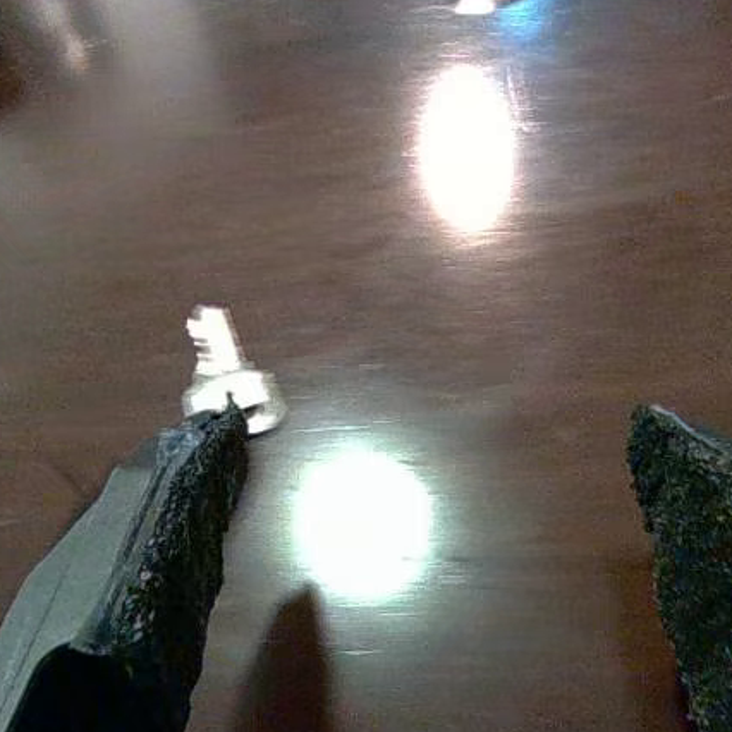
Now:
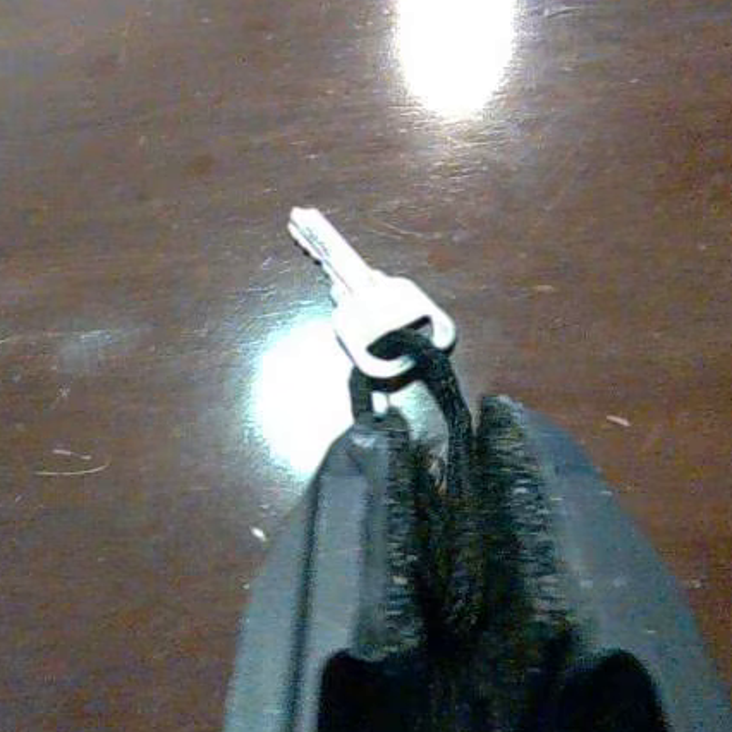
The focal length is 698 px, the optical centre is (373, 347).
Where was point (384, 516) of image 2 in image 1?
on the gripper
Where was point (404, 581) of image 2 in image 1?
on the gripper
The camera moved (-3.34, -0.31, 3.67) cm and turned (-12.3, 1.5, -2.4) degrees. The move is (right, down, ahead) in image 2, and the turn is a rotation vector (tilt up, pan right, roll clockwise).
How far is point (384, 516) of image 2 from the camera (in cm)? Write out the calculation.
In image 1: it moves with the camera, so can't triangulate
Depth: about 7.6 cm
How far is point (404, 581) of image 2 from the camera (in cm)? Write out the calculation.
In image 1: it moves with the camera, so can't triangulate
Depth: about 7.0 cm
